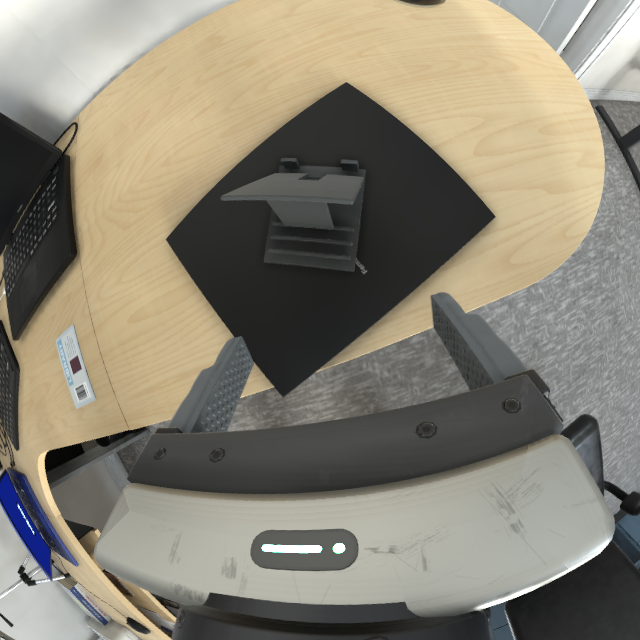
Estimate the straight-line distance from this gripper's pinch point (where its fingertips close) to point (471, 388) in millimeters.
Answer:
77

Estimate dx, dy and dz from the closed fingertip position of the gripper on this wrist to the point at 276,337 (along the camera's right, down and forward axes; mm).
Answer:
(-47, 9, 88)

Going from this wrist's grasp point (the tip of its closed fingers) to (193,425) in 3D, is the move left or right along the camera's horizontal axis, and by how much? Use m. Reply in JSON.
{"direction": "left", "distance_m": 0.057}

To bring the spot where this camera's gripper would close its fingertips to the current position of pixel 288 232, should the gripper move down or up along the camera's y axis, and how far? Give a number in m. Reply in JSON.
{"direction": "up", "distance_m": 0.081}

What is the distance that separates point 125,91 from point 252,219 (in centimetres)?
39.7

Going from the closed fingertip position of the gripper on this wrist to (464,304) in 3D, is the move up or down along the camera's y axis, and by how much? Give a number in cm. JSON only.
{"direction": "up", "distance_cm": 2.0}

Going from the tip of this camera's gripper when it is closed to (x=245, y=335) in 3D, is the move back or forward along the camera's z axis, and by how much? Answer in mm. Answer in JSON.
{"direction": "forward", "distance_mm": 93}

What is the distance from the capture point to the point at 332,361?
24.8 centimetres

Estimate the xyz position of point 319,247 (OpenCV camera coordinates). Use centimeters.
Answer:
(0.0, -6.0, 22.7)

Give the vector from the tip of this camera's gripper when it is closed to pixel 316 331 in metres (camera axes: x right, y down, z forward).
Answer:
(-0.012, 0.003, 0.082)

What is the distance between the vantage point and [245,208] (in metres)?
0.239

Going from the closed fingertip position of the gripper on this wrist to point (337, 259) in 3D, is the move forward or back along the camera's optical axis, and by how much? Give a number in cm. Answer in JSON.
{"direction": "forward", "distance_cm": 7.3}

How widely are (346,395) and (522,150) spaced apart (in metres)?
0.932

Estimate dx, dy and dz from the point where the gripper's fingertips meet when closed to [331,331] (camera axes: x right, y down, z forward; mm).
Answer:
(0, 3, 80)

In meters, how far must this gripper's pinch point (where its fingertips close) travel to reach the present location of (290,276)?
0.100

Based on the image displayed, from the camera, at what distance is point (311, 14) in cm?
22.6

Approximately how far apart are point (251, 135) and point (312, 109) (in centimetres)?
7.1

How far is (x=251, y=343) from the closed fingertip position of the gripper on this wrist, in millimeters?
117

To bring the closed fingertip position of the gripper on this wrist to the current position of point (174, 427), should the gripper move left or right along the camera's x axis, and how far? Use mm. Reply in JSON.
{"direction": "left", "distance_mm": 63}

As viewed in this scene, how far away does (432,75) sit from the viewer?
0.213 m
